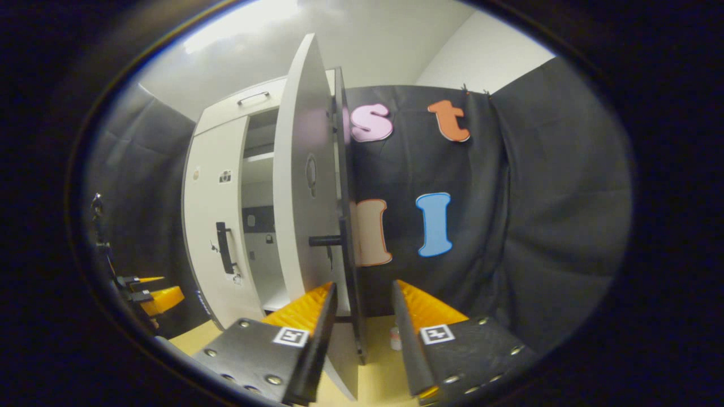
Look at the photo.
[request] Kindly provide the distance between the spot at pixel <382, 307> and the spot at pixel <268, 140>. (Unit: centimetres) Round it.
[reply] 101 centimetres or so.
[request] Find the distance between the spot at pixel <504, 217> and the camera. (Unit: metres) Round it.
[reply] Estimated at 0.69 metres.
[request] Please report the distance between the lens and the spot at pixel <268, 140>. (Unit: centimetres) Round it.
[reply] Roughly 62 centimetres.
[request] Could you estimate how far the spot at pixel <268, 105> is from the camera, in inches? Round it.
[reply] The spot at pixel <268, 105> sits about 15 inches away.
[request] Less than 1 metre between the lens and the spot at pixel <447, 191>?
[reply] Yes
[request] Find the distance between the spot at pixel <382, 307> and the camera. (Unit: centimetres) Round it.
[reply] Around 78 centimetres.
